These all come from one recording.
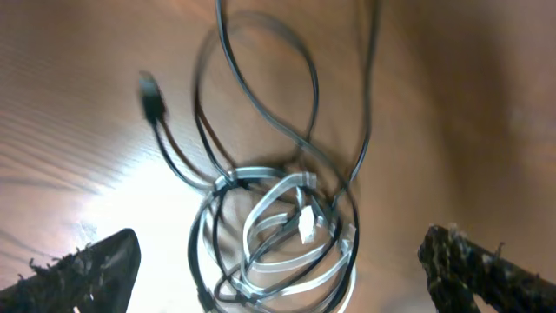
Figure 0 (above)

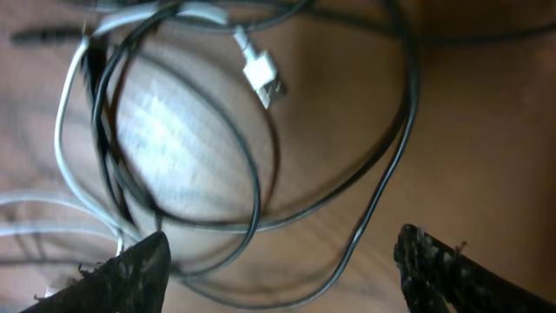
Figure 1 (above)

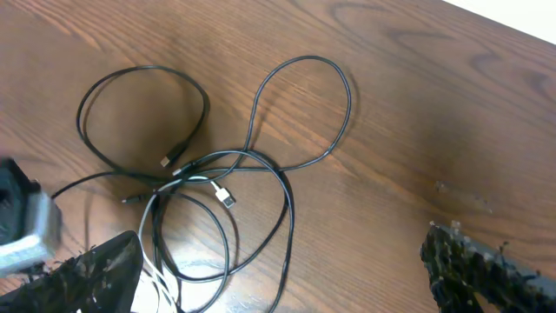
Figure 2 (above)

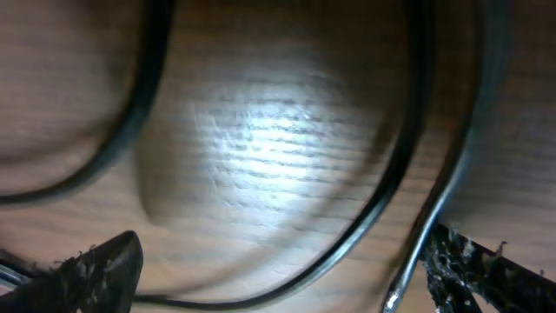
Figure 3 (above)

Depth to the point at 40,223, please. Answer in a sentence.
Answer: The point at 40,223 appears at a camera distance of 110 mm.
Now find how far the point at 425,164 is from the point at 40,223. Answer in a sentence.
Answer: The segment joining the point at 40,223 and the point at 425,164 has a length of 140 mm.
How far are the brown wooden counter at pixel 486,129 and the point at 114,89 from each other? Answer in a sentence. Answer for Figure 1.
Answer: The actual distance between the brown wooden counter at pixel 486,129 and the point at 114,89 is close to 232 mm.
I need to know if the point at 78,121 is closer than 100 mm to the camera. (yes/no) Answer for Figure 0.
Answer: No.
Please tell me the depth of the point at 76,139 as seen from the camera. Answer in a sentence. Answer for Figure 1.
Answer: The point at 76,139 has a depth from the camera of 176 mm.
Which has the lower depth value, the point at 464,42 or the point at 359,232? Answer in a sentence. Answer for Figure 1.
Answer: Between the point at 464,42 and the point at 359,232, the one that comes first in depth is the point at 464,42.
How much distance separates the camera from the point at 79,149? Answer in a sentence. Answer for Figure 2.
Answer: The estimated depth of the point at 79,149 from the camera is 406 mm.
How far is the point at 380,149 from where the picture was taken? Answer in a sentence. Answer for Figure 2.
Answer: The camera is separated from the point at 380,149 by 408 mm.
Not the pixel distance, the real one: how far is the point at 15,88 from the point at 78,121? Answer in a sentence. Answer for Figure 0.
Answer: The distance of the point at 15,88 from the point at 78,121 is about 56 mm.
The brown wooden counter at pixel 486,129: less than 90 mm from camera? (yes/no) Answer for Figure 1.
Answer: No.
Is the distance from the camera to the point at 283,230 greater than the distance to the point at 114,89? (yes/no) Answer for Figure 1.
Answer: Yes.
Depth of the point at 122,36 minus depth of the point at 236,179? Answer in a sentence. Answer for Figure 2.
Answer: From the camera, the point at 122,36 is more distant than the point at 236,179 by 61 mm.
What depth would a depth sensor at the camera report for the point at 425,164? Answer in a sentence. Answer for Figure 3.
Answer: The point at 425,164 has a depth from the camera of 78 mm.
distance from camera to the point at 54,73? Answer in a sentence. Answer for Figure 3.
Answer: In camera coordinates, the point at 54,73 has a depth of 71 mm.
